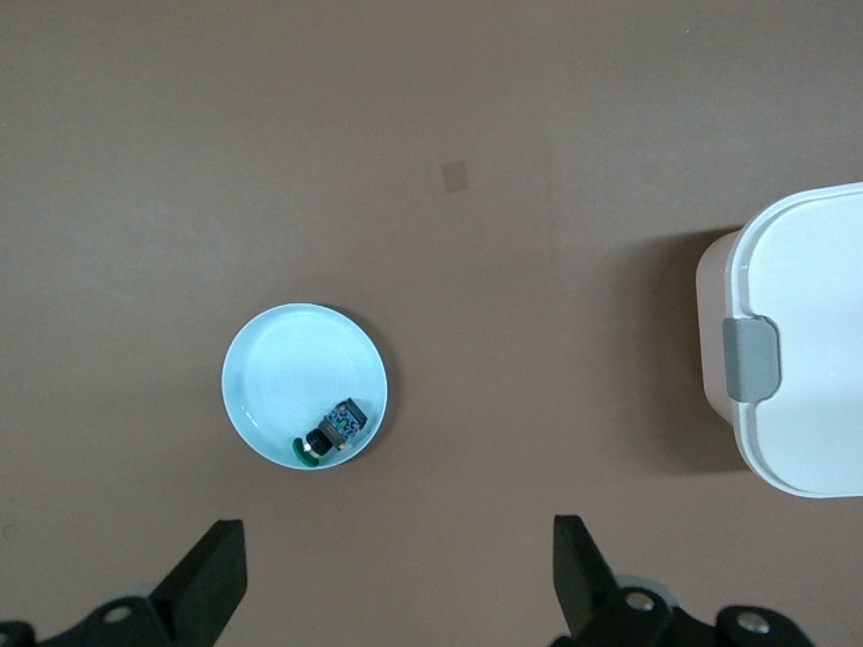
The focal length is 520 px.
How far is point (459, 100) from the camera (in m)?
0.538
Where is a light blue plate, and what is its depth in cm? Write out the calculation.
Position in the image: (301, 357)
Opposite edges: (244, 326), (364, 446)
Size in the image = √((364 − 244)² + (446 − 326)²) = 170 px
Real size ≈ 18.6 cm
Distance = focal length × real size / size in the image = 520 × 18.6 / 170 = 56.9 cm
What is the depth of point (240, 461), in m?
0.606
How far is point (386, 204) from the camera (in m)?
0.557
